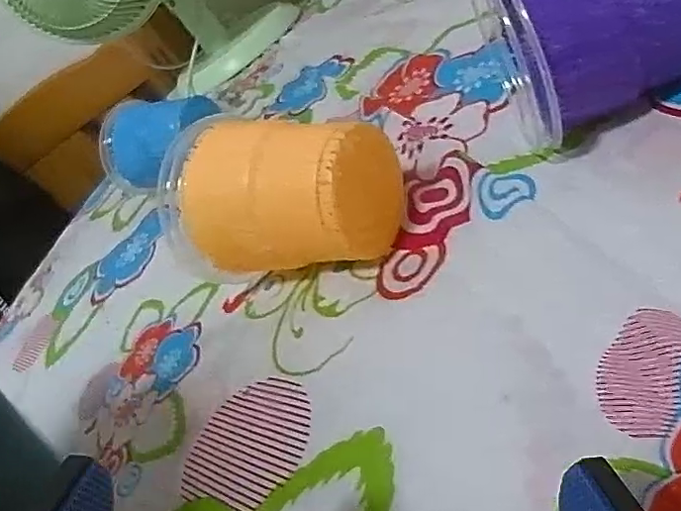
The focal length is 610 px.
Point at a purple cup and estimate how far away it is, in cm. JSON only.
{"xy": [595, 33], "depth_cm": 17.4}
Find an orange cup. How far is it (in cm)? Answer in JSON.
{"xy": [253, 194], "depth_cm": 22.4}
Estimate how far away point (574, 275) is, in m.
0.176
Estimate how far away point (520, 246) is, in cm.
19.9
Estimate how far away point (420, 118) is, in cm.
30.2
